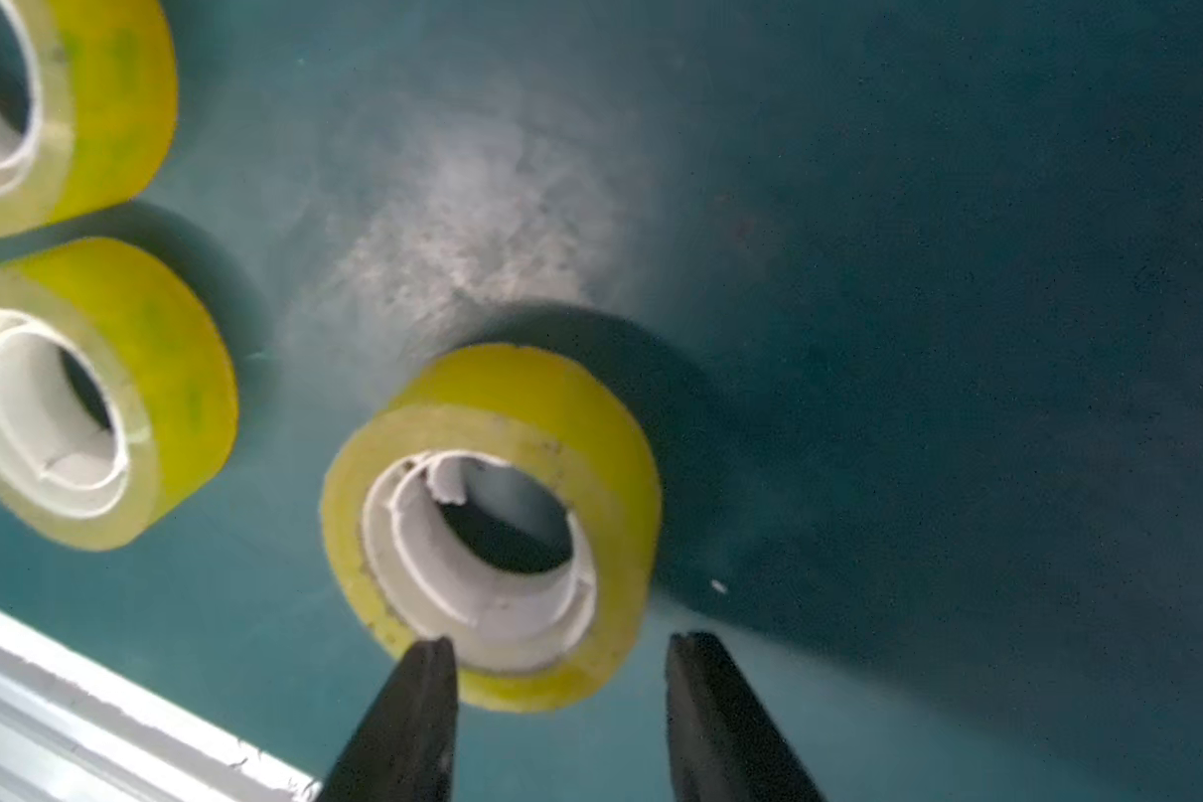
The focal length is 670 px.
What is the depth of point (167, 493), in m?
0.112
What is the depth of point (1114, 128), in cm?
7.3
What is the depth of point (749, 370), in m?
0.093
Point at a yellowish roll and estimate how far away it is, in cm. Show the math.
Pixel: (504, 405)
Edge pixels: (386, 408), (629, 651)
Apparent size = √((629 - 386)² + (651 - 408)²) = 344 px
True size ≈ 4.5 cm
Distance = focal length × true size / apparent size = 670 × 4.5 / 344 = 8.8 cm
